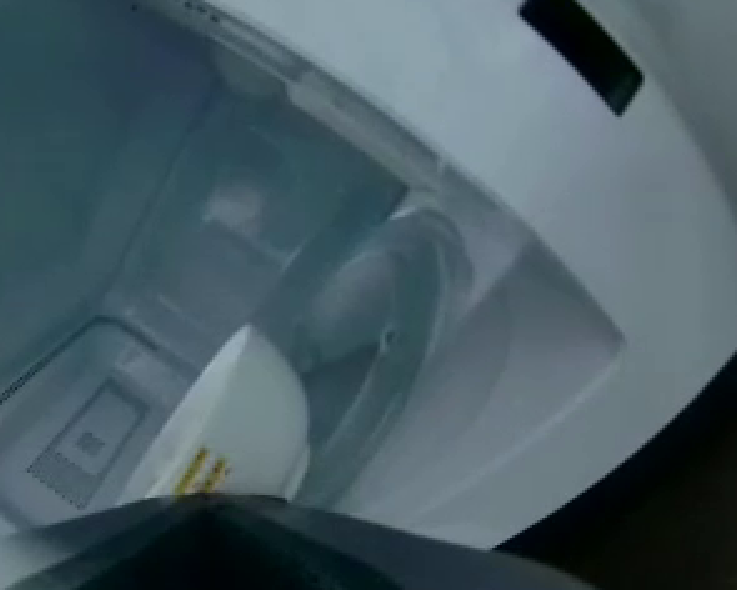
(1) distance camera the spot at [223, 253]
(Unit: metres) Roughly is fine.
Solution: 0.35 m
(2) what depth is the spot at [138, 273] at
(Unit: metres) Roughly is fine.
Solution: 0.34 m
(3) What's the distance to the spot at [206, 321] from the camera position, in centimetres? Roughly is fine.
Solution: 37 cm
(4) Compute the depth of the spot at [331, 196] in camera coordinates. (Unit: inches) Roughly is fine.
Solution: 13 in
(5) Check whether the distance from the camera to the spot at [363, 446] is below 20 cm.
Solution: yes
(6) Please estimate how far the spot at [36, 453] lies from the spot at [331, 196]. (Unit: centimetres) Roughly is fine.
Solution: 33 cm
